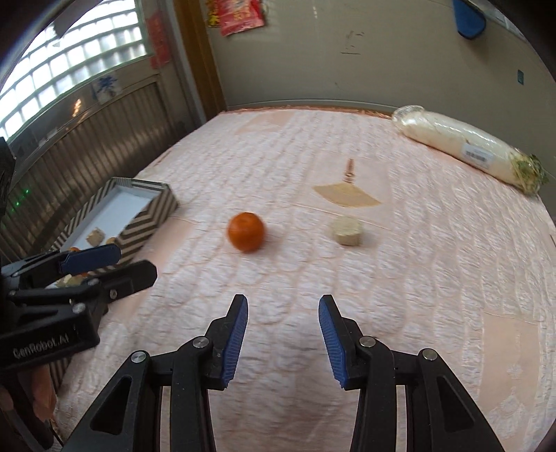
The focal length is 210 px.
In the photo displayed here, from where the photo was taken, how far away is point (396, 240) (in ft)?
0.57

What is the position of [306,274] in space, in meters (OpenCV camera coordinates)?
(0.021, 0.022, 0.167)

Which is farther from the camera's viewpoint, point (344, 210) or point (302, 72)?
point (302, 72)

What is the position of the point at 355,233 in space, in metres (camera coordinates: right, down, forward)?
(0.062, -0.010, 0.166)

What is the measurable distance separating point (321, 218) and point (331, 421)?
173 millimetres

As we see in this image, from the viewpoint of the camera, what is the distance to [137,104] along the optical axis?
1.332 ft

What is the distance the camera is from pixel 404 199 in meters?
0.21

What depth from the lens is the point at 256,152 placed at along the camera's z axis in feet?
1.04

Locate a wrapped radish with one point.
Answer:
[466,148]

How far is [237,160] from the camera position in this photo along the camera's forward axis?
0.31m

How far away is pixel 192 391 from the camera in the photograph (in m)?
0.05

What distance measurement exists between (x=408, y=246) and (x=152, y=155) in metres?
0.67

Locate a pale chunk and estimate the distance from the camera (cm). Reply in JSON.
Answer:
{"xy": [348, 230], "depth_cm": 17.0}

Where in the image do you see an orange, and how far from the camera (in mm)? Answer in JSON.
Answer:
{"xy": [246, 231], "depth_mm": 174}

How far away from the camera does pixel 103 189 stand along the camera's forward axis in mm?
300

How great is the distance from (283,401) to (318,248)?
0.408 ft

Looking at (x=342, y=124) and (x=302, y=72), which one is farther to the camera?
(x=302, y=72)

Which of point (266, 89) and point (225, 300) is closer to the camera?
point (225, 300)

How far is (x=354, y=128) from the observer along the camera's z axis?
0.34m

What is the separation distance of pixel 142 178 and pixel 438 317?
0.49 metres
